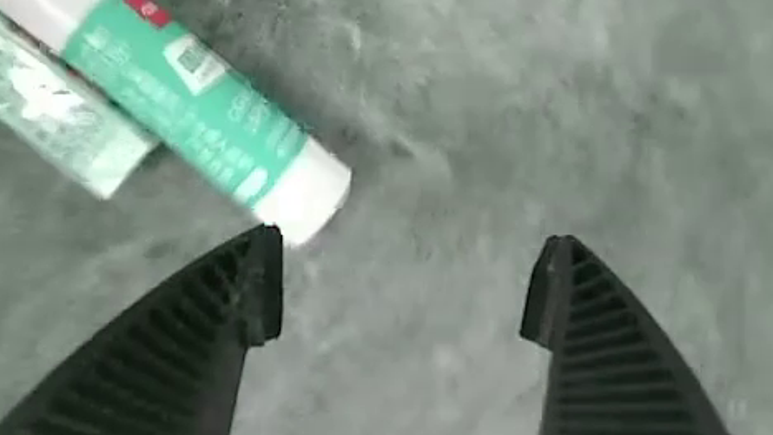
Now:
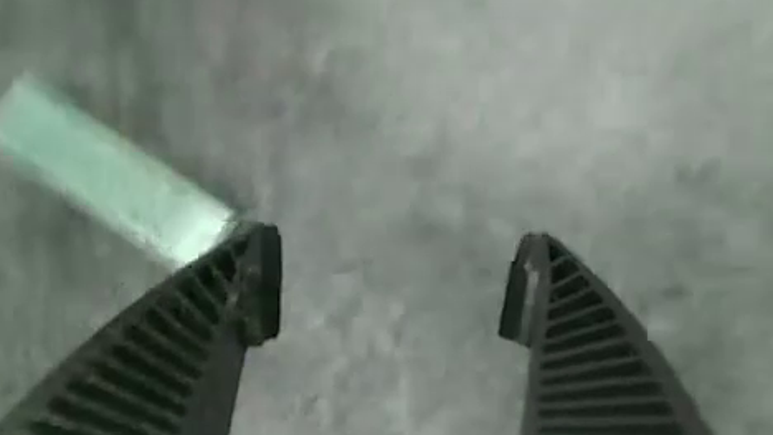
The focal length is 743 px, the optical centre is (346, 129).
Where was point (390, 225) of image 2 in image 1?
[345, 126]
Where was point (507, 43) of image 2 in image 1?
out of view
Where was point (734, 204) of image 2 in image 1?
[706, 152]
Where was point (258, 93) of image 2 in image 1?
out of view
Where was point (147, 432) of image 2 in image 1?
on the gripper
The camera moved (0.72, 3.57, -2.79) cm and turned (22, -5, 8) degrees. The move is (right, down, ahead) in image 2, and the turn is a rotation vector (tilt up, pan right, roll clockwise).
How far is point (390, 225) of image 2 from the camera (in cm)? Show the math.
In image 1: (345, 126)
Lens distortion: small
Corrected for the turn = (345, 126) rotated by (-22, 5, -8) degrees = (434, 421)
Disparity in y = 421 − 225 = 196 px
Pixels from centre = 421 − 129 = 292 px
Depth = (focal length × move down − pixels from centre × move ahead) / disparity = (743 × 3.57 − 292 × (-2.79)) / 196 = (2652.51 − (-814.68)) / 196 = 3467.19 / 196 = 17.7 cm
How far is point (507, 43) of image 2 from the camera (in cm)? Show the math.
In image 1: out of view, so can't triangulate
Depth by eye ≈ 18.4 cm
